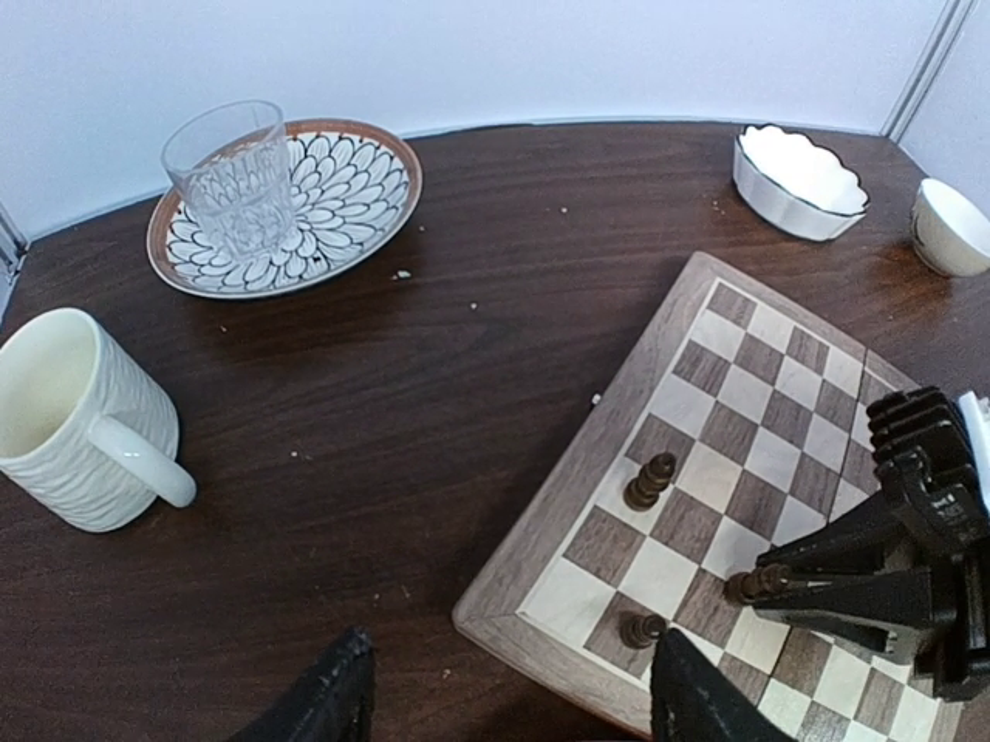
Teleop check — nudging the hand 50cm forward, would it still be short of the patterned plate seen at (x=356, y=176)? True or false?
false
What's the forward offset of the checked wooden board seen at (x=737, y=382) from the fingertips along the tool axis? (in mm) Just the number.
198
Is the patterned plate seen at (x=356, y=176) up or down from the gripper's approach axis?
up
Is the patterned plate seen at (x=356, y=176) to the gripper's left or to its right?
left
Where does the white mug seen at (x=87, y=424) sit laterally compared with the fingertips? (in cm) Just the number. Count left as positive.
+19.4
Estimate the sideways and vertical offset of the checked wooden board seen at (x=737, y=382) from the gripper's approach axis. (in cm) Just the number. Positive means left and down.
(-12.9, +2.9)
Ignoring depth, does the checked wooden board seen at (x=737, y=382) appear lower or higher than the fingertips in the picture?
higher
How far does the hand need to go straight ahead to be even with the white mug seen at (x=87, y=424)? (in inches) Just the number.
3.7
